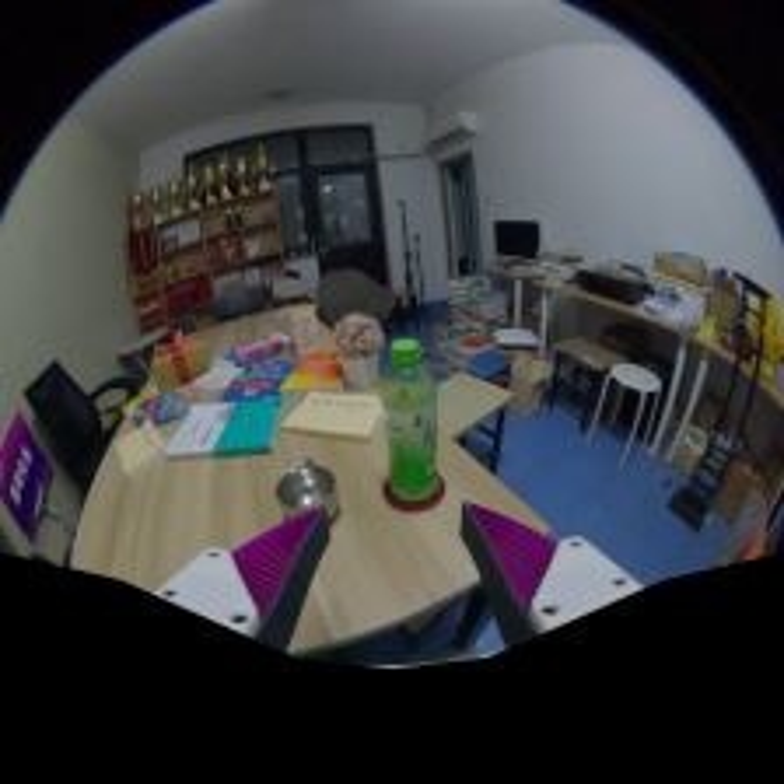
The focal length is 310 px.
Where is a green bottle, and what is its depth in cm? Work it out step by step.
Location: (411, 418)
Edge pixels: (386, 420), (435, 420)
Span in pixels = 435 - 386 = 49 px
Real span ~ 5.3 cm
Distance from the camera = focal length * real span / span in pixels = 310 * 5.3 / 49 = 33.5 cm
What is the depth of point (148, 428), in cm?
56.9
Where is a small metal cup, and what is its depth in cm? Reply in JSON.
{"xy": [306, 495], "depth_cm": 36.9}
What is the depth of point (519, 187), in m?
2.040
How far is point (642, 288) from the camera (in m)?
1.176
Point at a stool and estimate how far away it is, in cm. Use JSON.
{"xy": [635, 376], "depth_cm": 119.8}
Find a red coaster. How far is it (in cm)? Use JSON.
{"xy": [414, 505], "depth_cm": 38.3}
